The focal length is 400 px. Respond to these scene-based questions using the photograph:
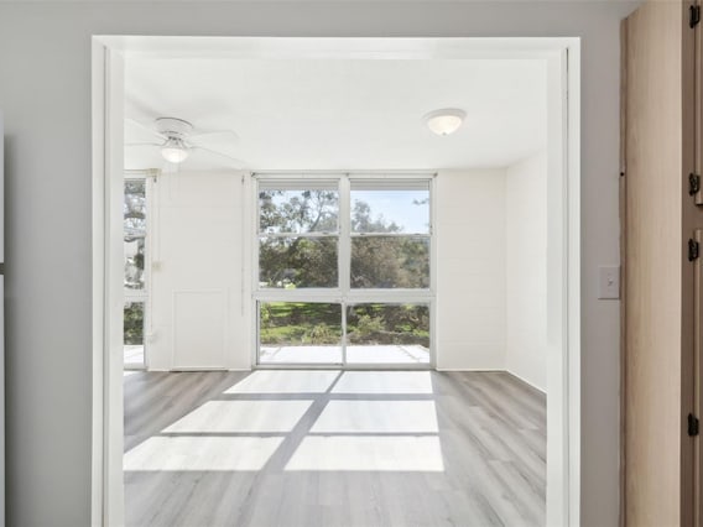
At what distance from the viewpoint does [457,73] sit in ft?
7.79

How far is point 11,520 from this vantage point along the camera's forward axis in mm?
1549

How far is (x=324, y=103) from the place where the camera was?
9.17 feet

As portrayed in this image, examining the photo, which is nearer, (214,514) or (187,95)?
(214,514)

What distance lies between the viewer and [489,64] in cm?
229

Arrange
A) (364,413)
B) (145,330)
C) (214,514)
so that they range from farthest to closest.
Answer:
(145,330), (364,413), (214,514)

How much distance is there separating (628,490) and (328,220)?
13.2ft

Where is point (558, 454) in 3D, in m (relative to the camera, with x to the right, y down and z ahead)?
(0.83, 0.77, 1.60)

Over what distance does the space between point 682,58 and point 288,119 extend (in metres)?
2.46

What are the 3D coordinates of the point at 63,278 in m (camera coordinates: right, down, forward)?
(-1.13, 0.06, 1.56)

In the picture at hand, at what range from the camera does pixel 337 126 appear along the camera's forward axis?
10.8 feet

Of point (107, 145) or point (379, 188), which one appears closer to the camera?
point (107, 145)

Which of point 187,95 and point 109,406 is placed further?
point 187,95

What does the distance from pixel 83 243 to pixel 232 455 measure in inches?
67.7

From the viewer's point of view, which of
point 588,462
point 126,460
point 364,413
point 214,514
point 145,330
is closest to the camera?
point 588,462

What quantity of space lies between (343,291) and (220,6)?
3.73m

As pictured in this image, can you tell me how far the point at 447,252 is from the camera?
4922 mm

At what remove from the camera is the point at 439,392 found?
401 centimetres

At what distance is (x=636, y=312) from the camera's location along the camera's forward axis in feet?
4.87

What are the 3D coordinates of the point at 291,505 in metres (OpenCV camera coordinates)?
(-0.31, 1.26, 2.07)

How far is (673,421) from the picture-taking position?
130 cm

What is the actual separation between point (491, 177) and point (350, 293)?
7.39 feet

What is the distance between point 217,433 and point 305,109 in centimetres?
249
